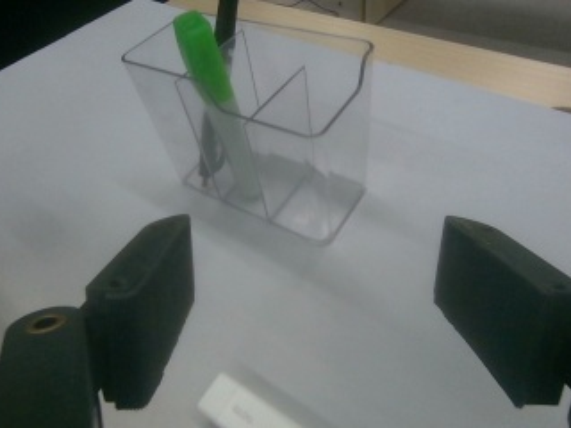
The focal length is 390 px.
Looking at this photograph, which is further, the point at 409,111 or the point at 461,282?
the point at 409,111

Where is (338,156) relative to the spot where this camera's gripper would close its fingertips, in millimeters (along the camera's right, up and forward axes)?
(20, 38, 85)

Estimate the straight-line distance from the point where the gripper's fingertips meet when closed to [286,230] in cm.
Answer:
13.9

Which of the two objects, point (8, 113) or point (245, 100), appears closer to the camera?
point (245, 100)

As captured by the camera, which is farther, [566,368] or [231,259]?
[231,259]

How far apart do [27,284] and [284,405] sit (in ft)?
0.606

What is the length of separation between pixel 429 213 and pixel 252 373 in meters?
0.144

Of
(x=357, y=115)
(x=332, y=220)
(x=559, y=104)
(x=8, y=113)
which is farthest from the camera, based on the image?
(x=8, y=113)

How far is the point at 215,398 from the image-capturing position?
17.0 cm

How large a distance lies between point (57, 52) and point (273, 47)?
0.365 metres

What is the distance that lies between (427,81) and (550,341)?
0.310 meters

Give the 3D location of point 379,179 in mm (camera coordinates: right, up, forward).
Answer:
(65, 24, 270)

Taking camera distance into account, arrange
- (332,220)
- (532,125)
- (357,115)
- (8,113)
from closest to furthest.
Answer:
(357,115), (332,220), (532,125), (8,113)

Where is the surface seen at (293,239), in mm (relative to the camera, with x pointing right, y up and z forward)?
(5, -16, 247)

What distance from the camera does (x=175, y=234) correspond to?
86 millimetres

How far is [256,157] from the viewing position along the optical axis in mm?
208

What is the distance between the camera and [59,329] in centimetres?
6.1

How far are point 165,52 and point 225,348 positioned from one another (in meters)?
0.180

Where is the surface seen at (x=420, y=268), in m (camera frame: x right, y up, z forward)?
(0.077, -0.031, 0.223)

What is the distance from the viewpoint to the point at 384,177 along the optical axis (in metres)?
0.270

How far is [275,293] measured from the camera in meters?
0.223

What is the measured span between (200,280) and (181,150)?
86 millimetres

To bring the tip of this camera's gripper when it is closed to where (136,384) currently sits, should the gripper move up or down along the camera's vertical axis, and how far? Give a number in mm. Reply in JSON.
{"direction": "down", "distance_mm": 22}

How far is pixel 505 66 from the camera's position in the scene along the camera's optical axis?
37.3 centimetres

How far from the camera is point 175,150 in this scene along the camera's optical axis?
0.257 m

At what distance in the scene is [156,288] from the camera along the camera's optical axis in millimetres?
72

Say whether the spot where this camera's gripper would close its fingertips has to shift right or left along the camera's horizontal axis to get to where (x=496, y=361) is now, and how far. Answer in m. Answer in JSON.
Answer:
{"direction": "right", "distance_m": 0.036}
